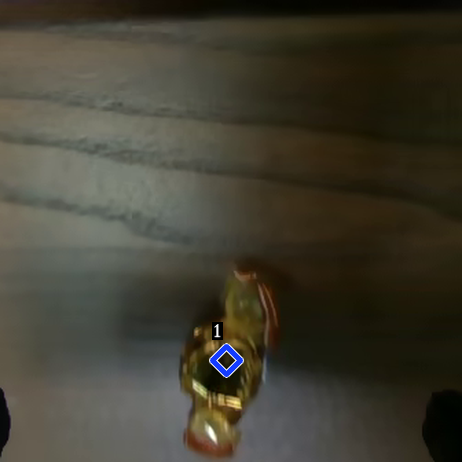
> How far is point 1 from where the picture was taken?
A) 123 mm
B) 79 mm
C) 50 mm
A)
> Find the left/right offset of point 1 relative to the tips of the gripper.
1 mm right
